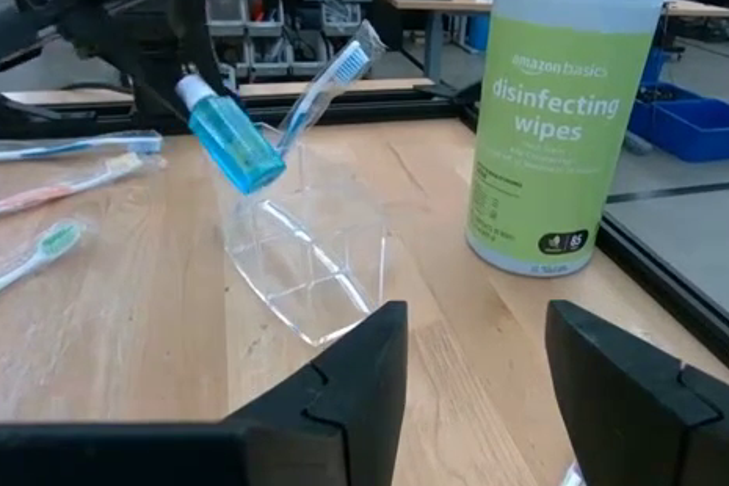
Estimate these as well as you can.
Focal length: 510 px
Lateral shift needed to align the end effector with the toothbrush at (x=57, y=240)? No need to be exact.
Answer: Left 0.28 m.
Can you tell how far the green wipes canister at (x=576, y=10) is from the camera? No need to be exact.
Answer: 0.29 m.
Where does the green wipes canister sit, left or right, with respect to the gripper?
Answer: Right.
